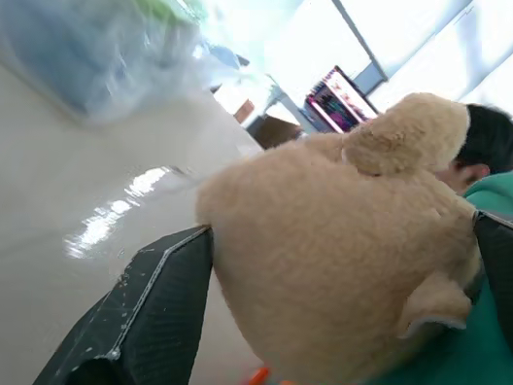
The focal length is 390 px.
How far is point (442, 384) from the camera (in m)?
0.088
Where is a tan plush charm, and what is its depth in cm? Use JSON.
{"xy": [346, 256], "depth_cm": 9.6}
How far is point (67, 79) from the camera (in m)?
0.347
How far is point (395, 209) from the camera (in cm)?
10.1
